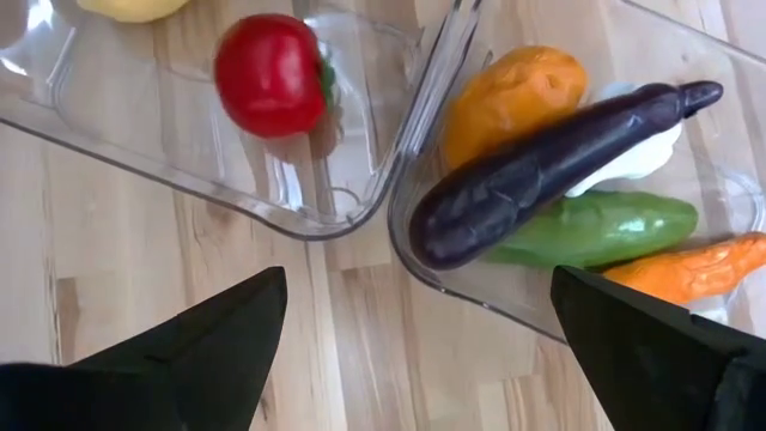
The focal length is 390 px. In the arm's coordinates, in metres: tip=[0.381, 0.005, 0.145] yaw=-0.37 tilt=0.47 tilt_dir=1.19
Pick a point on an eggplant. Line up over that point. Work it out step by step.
Eggplant: pixel (485, 199)
Going straight down, the gripper lands at: (404, 271)
Offset right in the picture: about 0.036 m
Offset up in the picture: about 0.037 m
Picture right, in the arm's axes = (cos(yaw), sin(yaw)) = (cos(-0.37), sin(-0.37)) = (0.932, -0.362)
Picture up, in the arm's axes = (-sin(yaw), cos(yaw)) = (0.362, 0.932)
Move = offset right * picture right + offset up * picture up = 0.036 * (0.932, -0.362) + 0.037 * (0.362, 0.932) = (0.047, 0.021) m
Target = tip + move = (0.381, 0.005) + (0.047, 0.021) = (0.428, 0.026) m
Distance to move = sqrt(0.047^2 + 0.021^2) = 0.051 m
Lined up to begin with (within 0.02 m)? 0.051 >= 0.02, so no
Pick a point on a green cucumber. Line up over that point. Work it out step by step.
Green cucumber: pixel (602, 228)
Going straight down, the gripper lands at: (404, 271)
Offset right in the picture: about 0.114 m
Offset up in the picture: about 0.025 m
Picture right, in the arm's axes = (cos(yaw), sin(yaw)) = (cos(-0.37), sin(-0.37)) = (0.932, -0.362)
Picture up, in the arm's axes = (-sin(yaw), cos(yaw)) = (0.362, 0.932)
Move = offset right * picture right + offset up * picture up = 0.114 * (0.932, -0.362) + 0.025 * (0.362, 0.932) = (0.115, -0.018) m
Target = tip + move = (0.381, 0.005) + (0.115, -0.018) = (0.496, -0.013) m
Distance to move = sqrt(0.115^2 + (-0.018)^2) = 0.116 m
Lined up to begin with (within 0.02 m)? 0.116 >= 0.02, so no
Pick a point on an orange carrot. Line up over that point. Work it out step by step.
Orange carrot: pixel (687, 275)
Going straight down, the gripper lands at: (404, 271)
Offset right in the picture: about 0.168 m
Offset up in the picture: about -0.002 m
Picture right, in the arm's axes = (cos(yaw), sin(yaw)) = (cos(-0.37), sin(-0.37)) = (0.932, -0.362)
Picture up, in the arm's axes = (-sin(yaw), cos(yaw)) = (0.362, 0.932)
Move = offset right * picture right + offset up * picture up = 0.168 * (0.932, -0.362) + (-0.002) * (0.362, 0.932) = (0.156, -0.063) m
Target = tip + move = (0.381, 0.005) + (0.156, -0.063) = (0.537, -0.058) m
Distance to move = sqrt(0.156^2 + (-0.063)^2) = 0.168 m
Lined up to begin with (within 0.02 m)? 0.168 >= 0.02, so no
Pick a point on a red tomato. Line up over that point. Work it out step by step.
Red tomato: pixel (269, 66)
Going straight down, the gripper lands at: (404, 271)
Offset right in the picture: about -0.074 m
Offset up in the picture: about 0.112 m
Picture right, in the arm's axes = (cos(yaw), sin(yaw)) = (cos(-0.37), sin(-0.37)) = (0.932, -0.362)
Picture up, in the arm's axes = (-sin(yaw), cos(yaw)) = (0.362, 0.932)
Move = offset right * picture right + offset up * picture up = -0.074 * (0.932, -0.362) + 0.112 * (0.362, 0.932) = (-0.028, 0.131) m
Target = tip + move = (0.381, 0.005) + (-0.028, 0.131) = (0.353, 0.136) m
Distance to move = sqrt((-0.028)^2 + 0.131^2) = 0.134 m
Lined up to begin with (within 0.02 m)? 0.134 >= 0.02, so no
